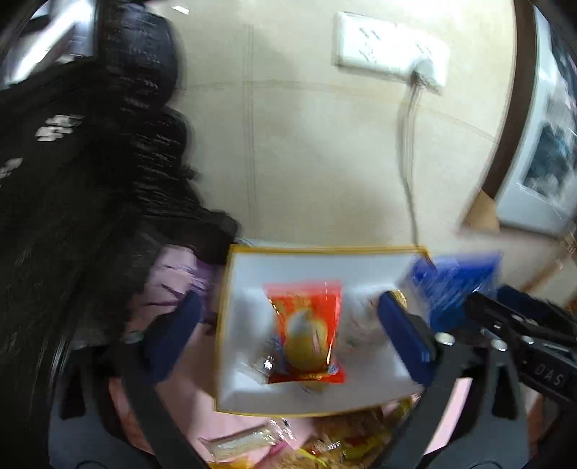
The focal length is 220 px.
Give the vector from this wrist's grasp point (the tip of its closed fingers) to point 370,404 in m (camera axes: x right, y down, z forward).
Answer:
(0.084, 0.144, 0.032)

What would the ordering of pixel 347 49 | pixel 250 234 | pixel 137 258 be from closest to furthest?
1. pixel 347 49
2. pixel 137 258
3. pixel 250 234

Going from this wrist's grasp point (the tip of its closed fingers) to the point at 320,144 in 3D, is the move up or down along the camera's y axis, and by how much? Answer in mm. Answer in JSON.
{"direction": "up", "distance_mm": 172}

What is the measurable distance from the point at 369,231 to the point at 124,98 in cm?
51.1

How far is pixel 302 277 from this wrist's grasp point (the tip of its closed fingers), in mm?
246

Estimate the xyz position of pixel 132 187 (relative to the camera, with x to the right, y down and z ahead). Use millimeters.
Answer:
(-273, -75, 316)

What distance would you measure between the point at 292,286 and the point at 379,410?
0.878 ft

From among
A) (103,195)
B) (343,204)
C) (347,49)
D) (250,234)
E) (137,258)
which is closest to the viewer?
(347,49)

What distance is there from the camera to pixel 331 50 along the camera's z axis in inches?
9.12

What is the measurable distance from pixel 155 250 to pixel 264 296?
0.223 metres

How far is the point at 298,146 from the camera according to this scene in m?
0.344

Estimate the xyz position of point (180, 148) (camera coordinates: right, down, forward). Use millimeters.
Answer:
(-152, -116, 274)

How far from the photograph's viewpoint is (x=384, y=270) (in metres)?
0.363

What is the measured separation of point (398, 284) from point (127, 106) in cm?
57.1

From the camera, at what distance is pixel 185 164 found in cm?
29.6

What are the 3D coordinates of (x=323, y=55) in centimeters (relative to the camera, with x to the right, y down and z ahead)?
(5.0, -24.6, 23.9)

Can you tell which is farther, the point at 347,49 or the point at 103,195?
the point at 103,195

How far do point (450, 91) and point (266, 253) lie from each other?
403 mm

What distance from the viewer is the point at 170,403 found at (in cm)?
22.5

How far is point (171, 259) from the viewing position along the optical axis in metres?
0.425

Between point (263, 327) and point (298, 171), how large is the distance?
0.893 ft

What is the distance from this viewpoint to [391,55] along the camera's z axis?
21.6 cm

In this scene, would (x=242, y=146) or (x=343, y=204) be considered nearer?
(x=242, y=146)

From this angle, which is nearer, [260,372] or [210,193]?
[260,372]

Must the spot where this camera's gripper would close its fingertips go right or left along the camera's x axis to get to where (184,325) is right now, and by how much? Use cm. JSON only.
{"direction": "left", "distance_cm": 4.9}

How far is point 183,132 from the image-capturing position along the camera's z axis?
25.8cm

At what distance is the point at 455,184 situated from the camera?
1.129 feet
